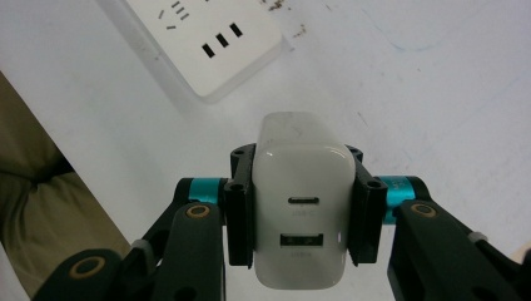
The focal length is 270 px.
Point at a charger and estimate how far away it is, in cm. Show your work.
Pixel: (303, 213)
Endpoints: (256, 200), (350, 200)
Span in pixels = 350 - 256 = 94 px
Physical span ≈ 2.9 cm
Depth = focal length · physical span / span in pixels = 270 · 2.9 / 94 = 8.3 cm
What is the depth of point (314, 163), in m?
0.08
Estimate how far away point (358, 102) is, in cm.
24.6
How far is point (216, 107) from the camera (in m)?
0.25
